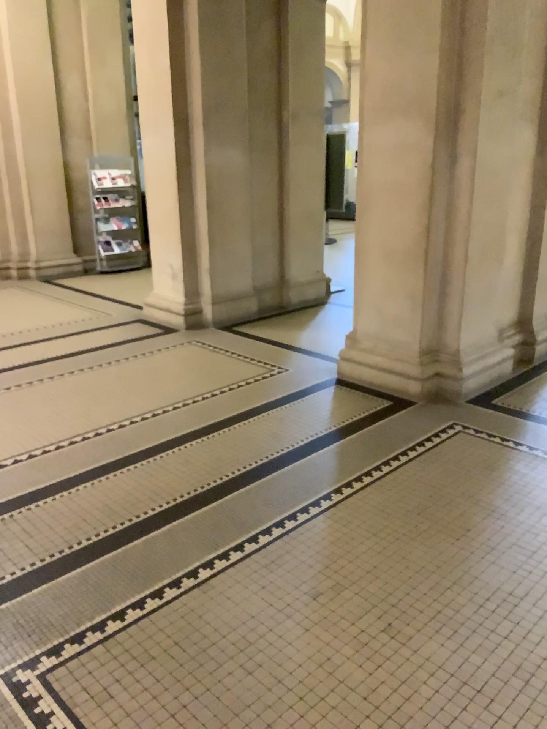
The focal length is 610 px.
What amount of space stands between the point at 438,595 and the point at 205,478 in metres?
1.30

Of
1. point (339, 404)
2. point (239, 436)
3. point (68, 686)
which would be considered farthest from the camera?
point (339, 404)

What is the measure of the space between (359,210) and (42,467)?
2.58m

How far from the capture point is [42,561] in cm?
241

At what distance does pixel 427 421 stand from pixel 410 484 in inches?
31.7

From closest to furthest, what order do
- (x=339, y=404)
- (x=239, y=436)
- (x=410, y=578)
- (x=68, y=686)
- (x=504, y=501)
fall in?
(x=68, y=686), (x=410, y=578), (x=504, y=501), (x=239, y=436), (x=339, y=404)

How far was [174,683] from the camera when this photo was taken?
1862 millimetres

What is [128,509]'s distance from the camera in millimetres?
2793

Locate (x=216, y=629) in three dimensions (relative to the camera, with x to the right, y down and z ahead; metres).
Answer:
(-0.19, 0.92, 2.07)

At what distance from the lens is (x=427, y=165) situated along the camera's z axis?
3.71 m

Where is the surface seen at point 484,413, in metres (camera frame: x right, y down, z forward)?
(1.32, 0.35, 3.82)

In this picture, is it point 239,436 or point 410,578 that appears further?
point 239,436

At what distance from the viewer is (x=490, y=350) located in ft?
14.3

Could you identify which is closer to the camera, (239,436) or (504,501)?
(504,501)

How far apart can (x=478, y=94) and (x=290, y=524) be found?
272cm

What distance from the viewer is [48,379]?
4496 mm

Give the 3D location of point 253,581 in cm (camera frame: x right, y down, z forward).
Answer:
(-7, 85, 231)

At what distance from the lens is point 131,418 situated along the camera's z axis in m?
3.81

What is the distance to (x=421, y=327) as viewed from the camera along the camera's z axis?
402 cm

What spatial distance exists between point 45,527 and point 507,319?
11.3 feet

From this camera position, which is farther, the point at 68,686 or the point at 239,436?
the point at 239,436

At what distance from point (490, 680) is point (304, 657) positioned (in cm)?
57

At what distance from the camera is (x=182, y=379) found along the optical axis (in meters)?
4.47
